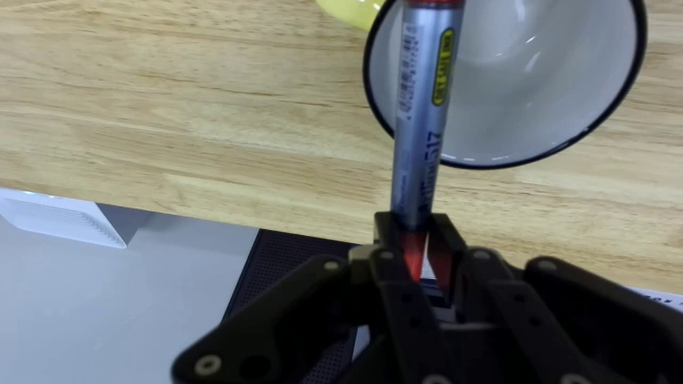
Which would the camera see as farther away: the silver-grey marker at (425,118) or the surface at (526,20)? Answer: the surface at (526,20)
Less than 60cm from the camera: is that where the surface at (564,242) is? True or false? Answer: true
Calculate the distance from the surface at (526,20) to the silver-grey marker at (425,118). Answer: about 11.3cm
